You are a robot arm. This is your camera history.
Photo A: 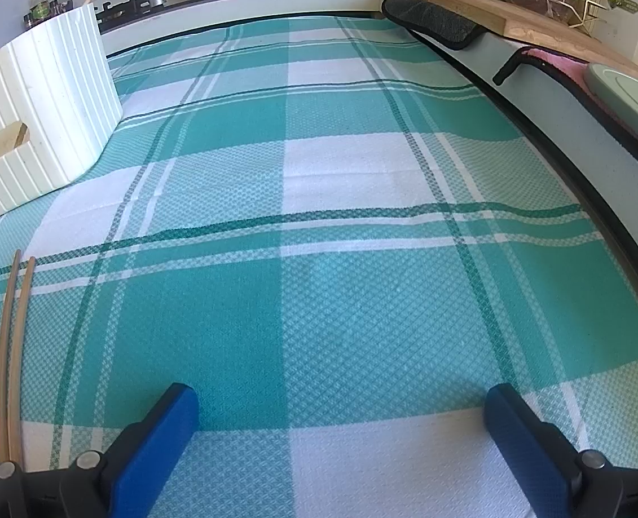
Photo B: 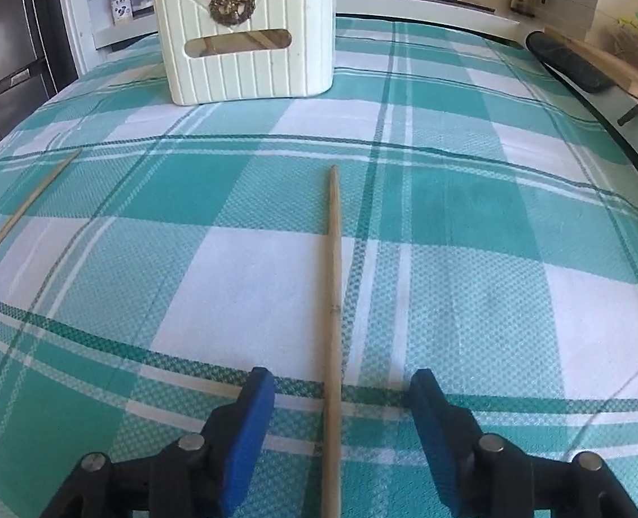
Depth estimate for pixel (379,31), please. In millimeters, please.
506 millimetres
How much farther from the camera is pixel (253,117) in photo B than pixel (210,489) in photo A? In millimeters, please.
180 millimetres
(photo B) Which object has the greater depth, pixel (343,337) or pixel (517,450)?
pixel (343,337)
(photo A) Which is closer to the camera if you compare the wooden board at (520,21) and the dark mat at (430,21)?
the wooden board
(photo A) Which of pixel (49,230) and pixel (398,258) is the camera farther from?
pixel (49,230)
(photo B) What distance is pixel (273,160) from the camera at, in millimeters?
223 millimetres
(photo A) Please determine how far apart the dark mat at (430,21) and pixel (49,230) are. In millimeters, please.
423 millimetres
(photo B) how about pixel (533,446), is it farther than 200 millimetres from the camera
no
